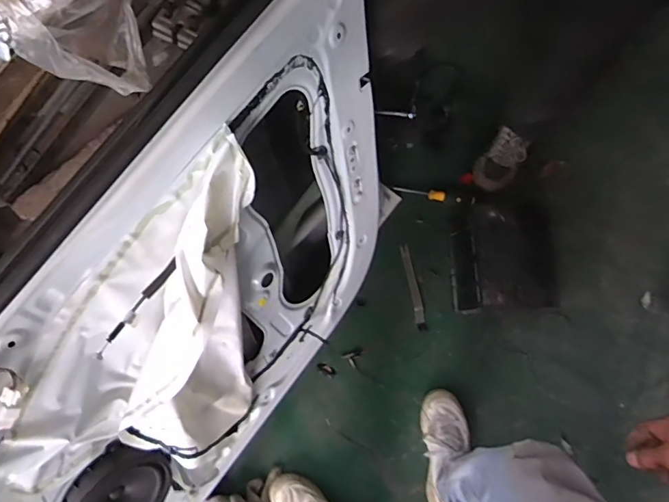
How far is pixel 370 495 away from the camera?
1144 mm

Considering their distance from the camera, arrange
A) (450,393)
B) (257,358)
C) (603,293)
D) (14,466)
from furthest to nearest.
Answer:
(603,293) > (450,393) > (257,358) > (14,466)

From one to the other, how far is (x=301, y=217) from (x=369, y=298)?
0.354 metres

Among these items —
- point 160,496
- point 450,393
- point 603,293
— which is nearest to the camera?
point 160,496

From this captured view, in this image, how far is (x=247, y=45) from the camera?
55.6cm

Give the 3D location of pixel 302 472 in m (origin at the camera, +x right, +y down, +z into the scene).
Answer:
(-0.080, 0.530, 1.111)

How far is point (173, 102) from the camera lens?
53.5 cm

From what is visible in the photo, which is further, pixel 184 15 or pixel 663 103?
pixel 663 103

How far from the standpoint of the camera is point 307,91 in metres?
0.673

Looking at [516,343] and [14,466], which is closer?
[14,466]

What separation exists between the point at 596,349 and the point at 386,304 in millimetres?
579

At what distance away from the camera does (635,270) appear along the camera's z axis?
1314mm

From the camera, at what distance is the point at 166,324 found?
2.076ft

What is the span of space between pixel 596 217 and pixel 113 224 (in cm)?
121.8

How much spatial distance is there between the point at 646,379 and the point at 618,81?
792mm

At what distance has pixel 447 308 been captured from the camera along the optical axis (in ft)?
3.938

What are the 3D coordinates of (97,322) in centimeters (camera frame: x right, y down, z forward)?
(-30.2, 9.1, 56.7)

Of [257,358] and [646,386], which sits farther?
[646,386]

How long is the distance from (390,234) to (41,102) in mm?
867

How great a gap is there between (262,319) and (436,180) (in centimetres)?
68.5

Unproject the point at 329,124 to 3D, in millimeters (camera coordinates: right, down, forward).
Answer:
(-9, -201, 737)

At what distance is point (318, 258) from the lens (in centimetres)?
102.4

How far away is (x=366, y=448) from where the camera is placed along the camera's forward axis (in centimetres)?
112.5
